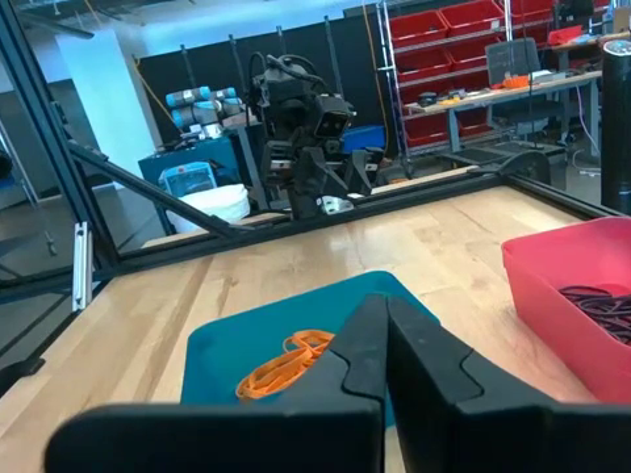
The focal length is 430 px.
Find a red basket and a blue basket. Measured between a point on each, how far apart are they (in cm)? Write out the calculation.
Red basket: at (418, 28), depth ≈ 348.0 cm
Blue basket: at (237, 342), depth ≈ 37.9 cm
Offset in the image plane ≈ 194.3 cm
Depth offset = 348.0 − 37.9 = 310.1 cm
Straight-line distance = √(offset in the image plane² + depth offset²) = √(194.3² + 310.1²) = 365.9 cm
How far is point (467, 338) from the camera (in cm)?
39.1
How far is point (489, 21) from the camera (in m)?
3.459
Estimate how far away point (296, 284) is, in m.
0.571
